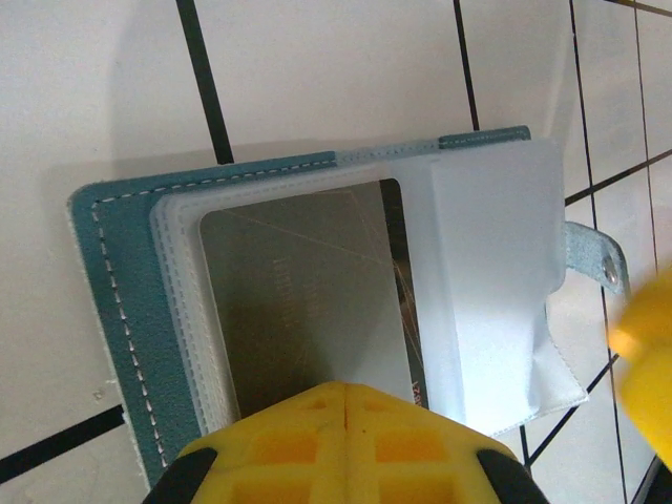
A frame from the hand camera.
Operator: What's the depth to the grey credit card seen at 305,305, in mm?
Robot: roughly 90 mm
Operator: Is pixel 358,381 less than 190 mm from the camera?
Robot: yes
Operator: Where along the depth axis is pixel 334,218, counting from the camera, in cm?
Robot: roughly 9.3 cm
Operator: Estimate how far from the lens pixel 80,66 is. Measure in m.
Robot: roughly 0.074 m
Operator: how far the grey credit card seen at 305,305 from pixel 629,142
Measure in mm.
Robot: roughly 264 mm
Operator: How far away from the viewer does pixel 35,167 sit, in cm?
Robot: roughly 7.0 cm
